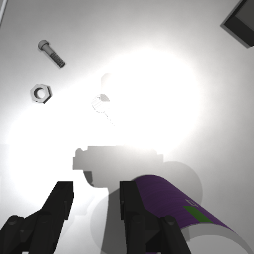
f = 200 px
image from the wrist: is it up or down to get on the nut
Up
wrist view, fingers at the bolt, up or down?
Up
How far must the jaws travel forward to reach the level of the nut?
105 millimetres
Which way should the end effector shift to line up with the nut, left or right?
Left
Looking at the image, does the bolt sit to the right of the end effector?
No
